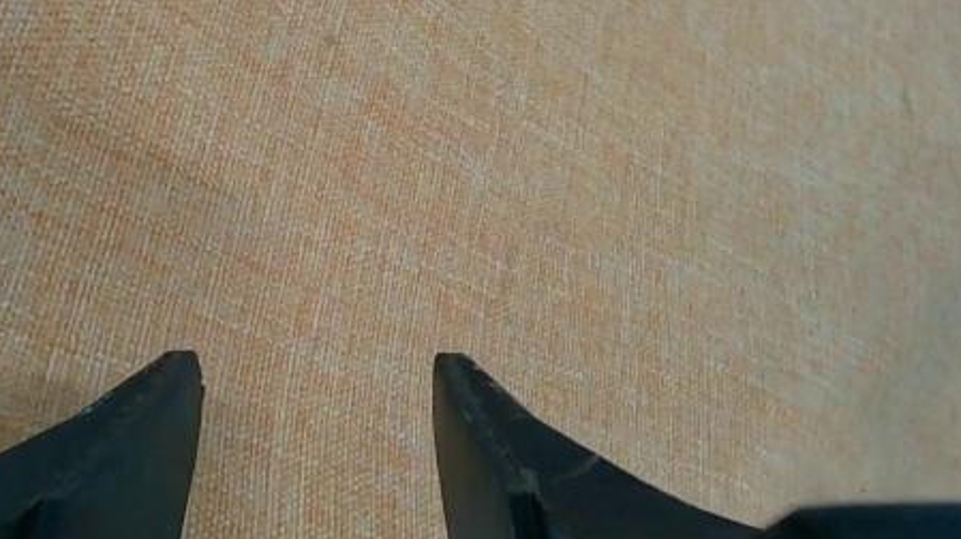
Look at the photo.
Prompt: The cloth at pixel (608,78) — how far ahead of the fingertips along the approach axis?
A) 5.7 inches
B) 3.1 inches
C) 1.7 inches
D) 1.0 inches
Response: A

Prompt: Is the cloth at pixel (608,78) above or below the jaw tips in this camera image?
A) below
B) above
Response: B

